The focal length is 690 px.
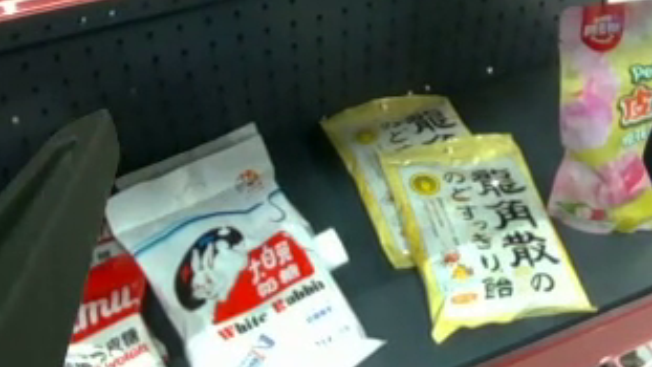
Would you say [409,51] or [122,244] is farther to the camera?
[409,51]

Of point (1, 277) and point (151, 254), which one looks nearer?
point (1, 277)

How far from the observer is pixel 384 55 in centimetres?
66.6

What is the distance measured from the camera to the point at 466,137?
25.61 inches

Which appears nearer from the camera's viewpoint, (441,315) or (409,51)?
(441,315)

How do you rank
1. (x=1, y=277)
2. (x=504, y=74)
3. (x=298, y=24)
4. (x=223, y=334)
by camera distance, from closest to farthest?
(x=1, y=277), (x=223, y=334), (x=298, y=24), (x=504, y=74)

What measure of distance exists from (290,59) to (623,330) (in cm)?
36.7

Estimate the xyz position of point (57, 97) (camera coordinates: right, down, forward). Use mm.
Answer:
(-219, -70, 565)

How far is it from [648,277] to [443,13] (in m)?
0.30

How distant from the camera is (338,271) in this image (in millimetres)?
574

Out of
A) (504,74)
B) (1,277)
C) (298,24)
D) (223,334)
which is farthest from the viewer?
(504,74)

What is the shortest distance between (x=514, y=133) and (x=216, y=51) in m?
0.30

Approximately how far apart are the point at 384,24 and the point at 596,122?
0.22 meters

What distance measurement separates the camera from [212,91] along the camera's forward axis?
616 millimetres

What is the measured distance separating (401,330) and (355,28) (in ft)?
0.90

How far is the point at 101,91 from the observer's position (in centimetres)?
57.5

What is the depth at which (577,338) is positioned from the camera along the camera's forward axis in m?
0.55

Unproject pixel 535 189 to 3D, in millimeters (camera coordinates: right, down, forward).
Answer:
(185, 6, 607)

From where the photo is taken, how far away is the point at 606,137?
0.54 metres

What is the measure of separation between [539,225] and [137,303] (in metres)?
0.33

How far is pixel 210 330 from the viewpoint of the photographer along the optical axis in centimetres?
50.2

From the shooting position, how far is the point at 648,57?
51.3 cm

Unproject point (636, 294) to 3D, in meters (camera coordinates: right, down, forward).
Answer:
(0.253, 0.091, 0.561)
